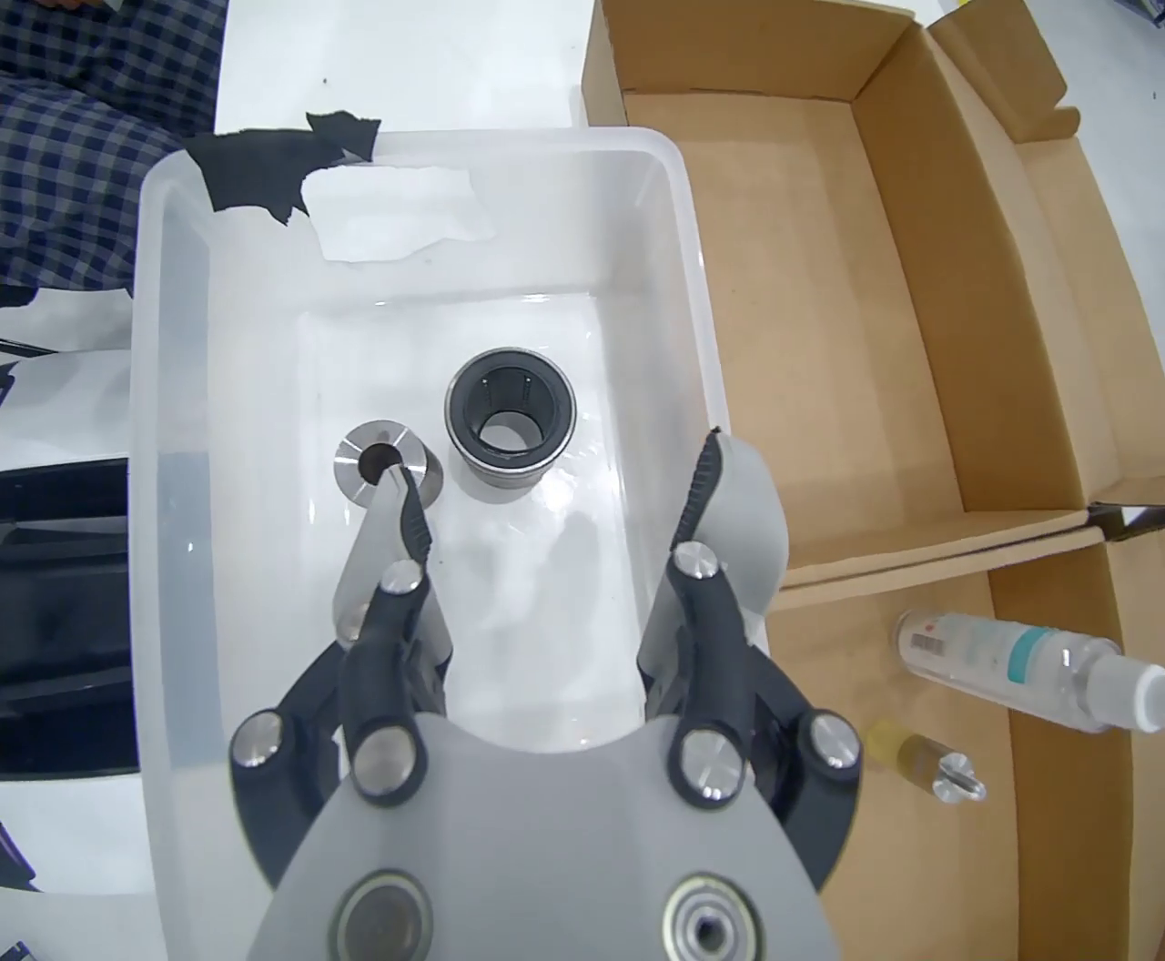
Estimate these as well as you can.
Is the dark bearing at x=499, y=381's width bigger than 9 centimeters? Yes or no?
Answer:
no
